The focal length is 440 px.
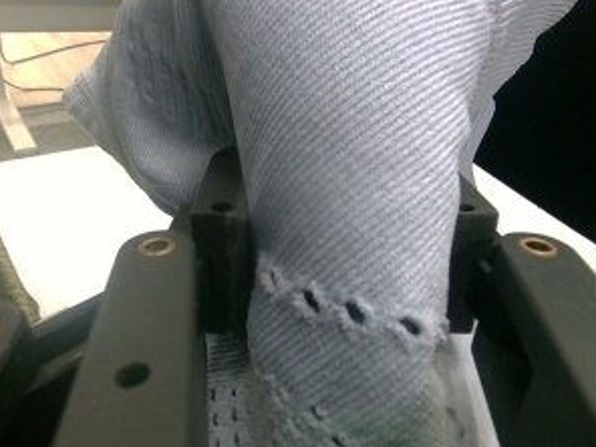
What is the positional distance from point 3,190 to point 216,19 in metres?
0.423

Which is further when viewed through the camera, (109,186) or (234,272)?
(109,186)

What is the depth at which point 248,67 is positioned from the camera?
0.078 metres

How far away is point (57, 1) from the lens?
59.46 inches

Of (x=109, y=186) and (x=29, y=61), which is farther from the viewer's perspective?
(x=29, y=61)

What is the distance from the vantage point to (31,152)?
140.9cm

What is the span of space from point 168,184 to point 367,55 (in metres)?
0.064

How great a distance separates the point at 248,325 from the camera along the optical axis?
8.3cm

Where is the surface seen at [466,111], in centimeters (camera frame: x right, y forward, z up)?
(3.0, 7.7, 2.0)

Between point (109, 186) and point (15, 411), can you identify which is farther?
point (109, 186)

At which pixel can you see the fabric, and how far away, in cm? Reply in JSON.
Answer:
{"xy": [351, 182], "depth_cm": 7.3}

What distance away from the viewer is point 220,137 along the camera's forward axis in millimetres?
110

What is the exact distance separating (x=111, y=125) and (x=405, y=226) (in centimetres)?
9.3

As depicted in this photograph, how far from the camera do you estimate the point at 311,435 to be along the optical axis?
7.5cm

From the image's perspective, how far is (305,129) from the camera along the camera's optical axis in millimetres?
74

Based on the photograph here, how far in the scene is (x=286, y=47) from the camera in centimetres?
7.4

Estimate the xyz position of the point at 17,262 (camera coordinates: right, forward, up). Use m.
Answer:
(-0.217, 0.334, -0.030)
